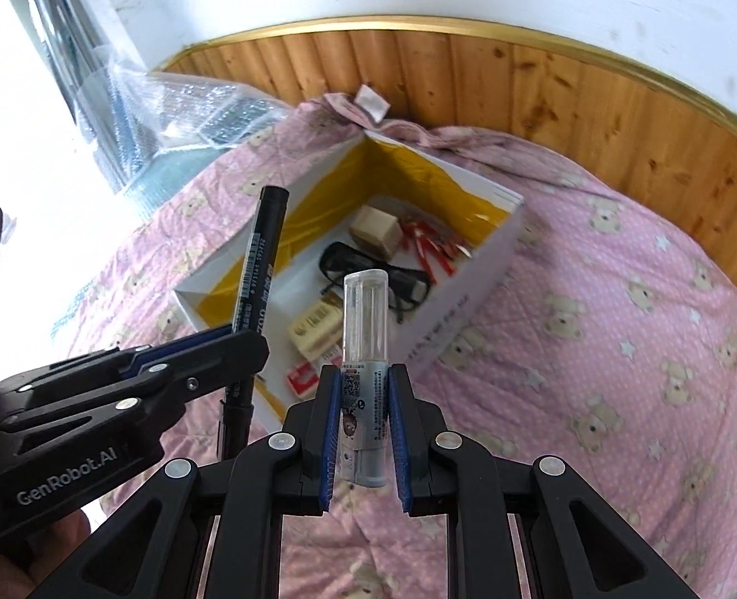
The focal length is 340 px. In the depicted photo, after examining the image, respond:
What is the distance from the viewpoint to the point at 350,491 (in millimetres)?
305

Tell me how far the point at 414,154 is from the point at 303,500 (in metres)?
0.369

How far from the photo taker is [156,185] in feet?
2.381

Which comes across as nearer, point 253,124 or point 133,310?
point 133,310

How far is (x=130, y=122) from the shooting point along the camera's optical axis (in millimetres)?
768

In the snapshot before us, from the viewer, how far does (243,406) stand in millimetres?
139

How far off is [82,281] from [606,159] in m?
1.039

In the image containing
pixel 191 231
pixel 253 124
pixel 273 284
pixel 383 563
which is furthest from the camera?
pixel 253 124

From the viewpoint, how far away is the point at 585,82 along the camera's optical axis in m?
0.288

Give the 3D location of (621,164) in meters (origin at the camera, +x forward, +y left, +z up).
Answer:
(0.338, -0.341, 0.175)

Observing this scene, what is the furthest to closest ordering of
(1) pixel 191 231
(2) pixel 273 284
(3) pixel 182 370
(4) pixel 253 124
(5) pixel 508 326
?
(4) pixel 253 124 > (1) pixel 191 231 > (2) pixel 273 284 > (5) pixel 508 326 > (3) pixel 182 370

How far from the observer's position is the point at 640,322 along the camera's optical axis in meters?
0.317

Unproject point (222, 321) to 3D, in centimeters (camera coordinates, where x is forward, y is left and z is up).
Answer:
(40.1, 18.4, -2.9)

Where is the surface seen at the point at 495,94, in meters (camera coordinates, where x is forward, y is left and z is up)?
(0.393, -0.181, 0.285)

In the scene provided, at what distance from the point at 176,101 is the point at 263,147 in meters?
0.397

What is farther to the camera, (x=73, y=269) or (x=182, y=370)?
(x=73, y=269)

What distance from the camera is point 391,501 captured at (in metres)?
0.292

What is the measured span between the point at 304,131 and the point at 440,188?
0.332 metres

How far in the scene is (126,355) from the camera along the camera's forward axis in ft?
0.398

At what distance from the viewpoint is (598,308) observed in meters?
0.342

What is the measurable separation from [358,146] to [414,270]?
0.174 meters

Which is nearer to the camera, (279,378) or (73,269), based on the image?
(279,378)

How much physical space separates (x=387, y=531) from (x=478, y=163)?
0.496 meters
